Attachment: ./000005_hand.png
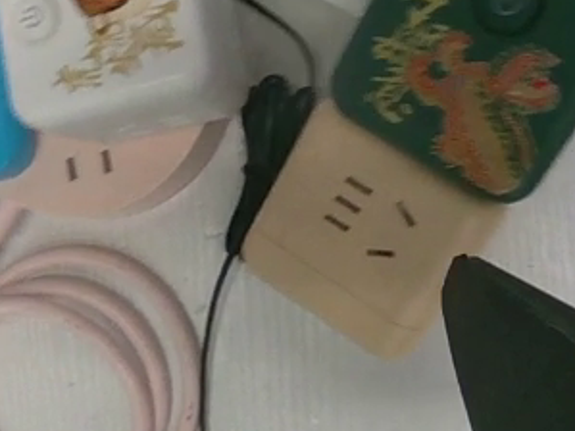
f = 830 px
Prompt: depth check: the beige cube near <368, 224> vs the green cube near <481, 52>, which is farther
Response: beige cube

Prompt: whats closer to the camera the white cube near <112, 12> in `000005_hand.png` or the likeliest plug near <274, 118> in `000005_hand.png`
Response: white cube

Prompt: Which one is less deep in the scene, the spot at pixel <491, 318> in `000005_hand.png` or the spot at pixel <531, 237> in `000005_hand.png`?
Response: spot at pixel <491, 318> in `000005_hand.png`

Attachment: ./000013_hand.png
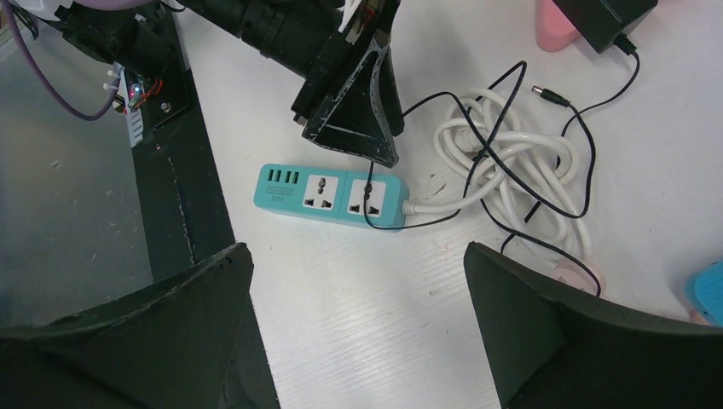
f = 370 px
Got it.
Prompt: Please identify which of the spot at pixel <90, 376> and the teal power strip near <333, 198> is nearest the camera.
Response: spot at pixel <90, 376>

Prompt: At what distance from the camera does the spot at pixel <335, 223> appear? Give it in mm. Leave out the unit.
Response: 386

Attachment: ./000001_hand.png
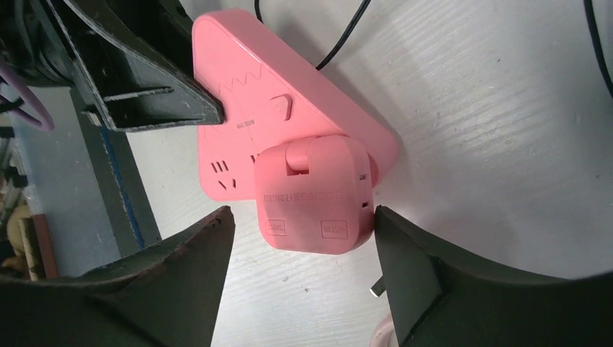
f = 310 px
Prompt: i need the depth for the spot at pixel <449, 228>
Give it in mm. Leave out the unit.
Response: 170

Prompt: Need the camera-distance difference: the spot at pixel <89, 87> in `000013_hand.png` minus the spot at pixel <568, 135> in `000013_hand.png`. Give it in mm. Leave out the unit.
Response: 253

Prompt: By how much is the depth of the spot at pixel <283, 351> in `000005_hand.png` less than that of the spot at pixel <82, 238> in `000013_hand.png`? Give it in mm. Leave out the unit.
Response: 216

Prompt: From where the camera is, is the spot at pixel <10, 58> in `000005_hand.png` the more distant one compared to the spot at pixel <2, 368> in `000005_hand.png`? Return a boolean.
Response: false

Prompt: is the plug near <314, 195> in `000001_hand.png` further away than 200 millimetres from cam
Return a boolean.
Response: false

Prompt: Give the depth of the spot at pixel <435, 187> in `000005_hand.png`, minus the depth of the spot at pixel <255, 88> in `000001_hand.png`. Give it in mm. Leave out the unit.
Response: 44

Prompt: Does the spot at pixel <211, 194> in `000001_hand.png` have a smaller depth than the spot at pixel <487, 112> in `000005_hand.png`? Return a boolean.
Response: false

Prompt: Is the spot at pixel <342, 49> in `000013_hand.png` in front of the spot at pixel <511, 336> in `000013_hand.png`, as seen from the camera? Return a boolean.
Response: false

